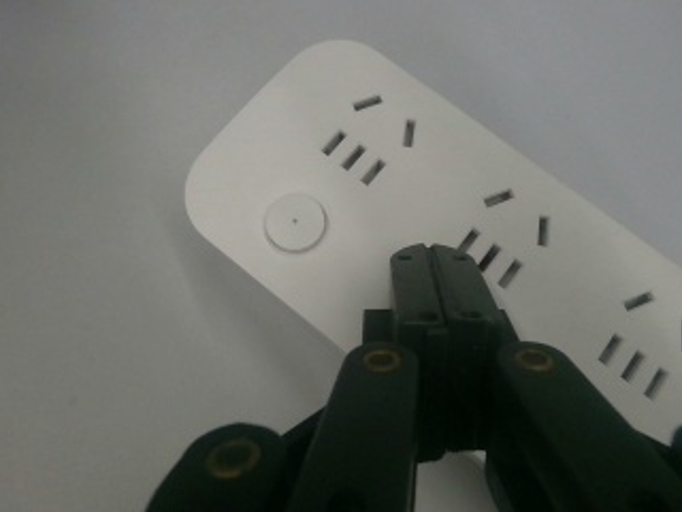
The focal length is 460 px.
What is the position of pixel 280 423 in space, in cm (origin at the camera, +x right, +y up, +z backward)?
(-1.7, -4.8, -13.4)

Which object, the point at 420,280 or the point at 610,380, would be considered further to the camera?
the point at 610,380

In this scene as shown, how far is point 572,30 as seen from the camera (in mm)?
162

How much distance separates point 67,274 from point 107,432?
0.049m

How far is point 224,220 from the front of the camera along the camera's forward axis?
116 millimetres

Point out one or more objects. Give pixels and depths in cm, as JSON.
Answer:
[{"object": "strip", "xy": [585, 257], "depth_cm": 11.0}, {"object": "round button", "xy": [295, 222], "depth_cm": 11.4}]

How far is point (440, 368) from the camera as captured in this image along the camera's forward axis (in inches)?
2.79

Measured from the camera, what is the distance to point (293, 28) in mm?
165

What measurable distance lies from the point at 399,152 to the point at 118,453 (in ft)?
0.370

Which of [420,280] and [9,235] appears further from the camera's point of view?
[9,235]

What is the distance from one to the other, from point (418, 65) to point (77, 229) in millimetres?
124

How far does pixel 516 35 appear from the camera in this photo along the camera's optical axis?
0.533 ft

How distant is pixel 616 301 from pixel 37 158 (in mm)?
176

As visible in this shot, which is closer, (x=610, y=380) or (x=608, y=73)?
(x=610, y=380)

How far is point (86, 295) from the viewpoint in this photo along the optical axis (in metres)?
0.144

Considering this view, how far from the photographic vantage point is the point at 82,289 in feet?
0.475

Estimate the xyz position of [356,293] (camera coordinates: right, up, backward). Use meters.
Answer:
(0.004, -0.009, -0.110)

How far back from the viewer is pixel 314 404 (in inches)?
5.30
